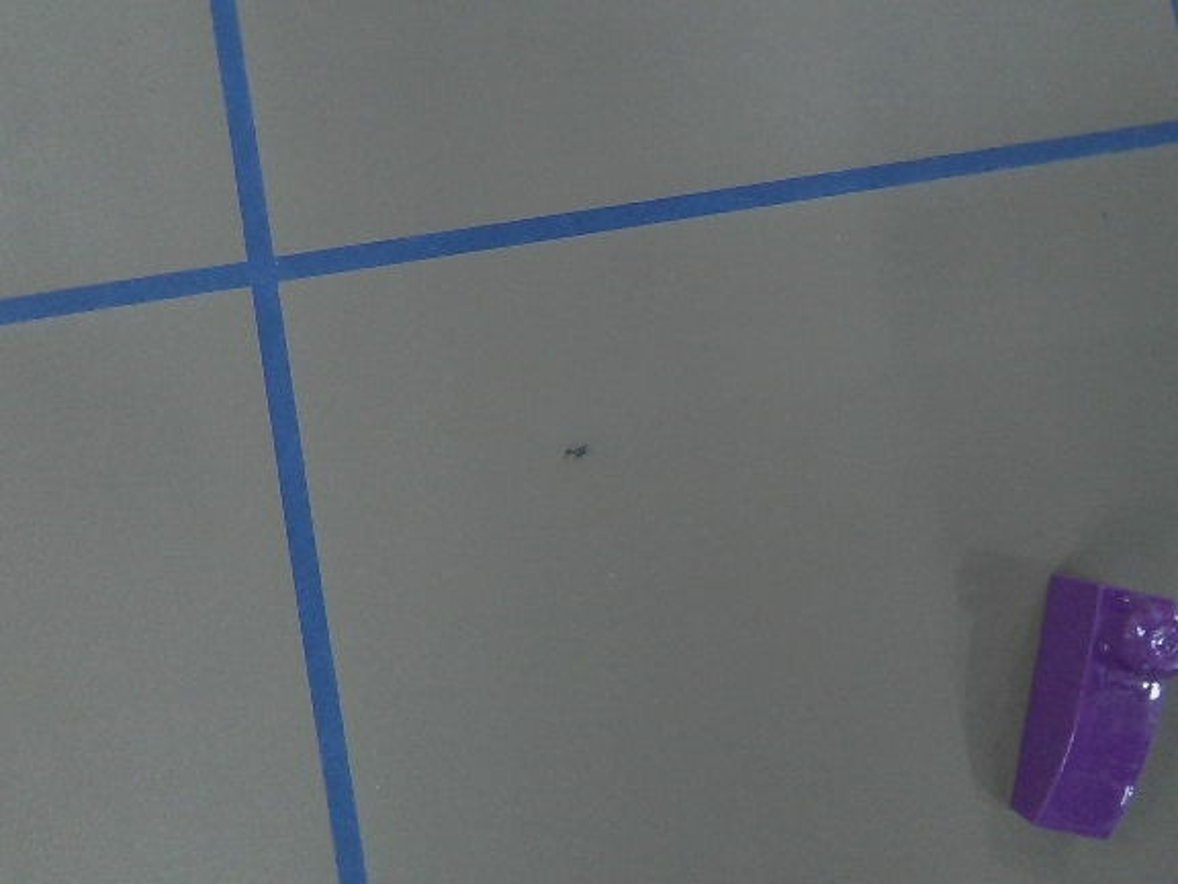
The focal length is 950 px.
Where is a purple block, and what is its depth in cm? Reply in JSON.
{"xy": [1103, 706], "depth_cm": 34.5}
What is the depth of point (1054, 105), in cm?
40.3
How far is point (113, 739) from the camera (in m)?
0.351
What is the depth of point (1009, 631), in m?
0.382
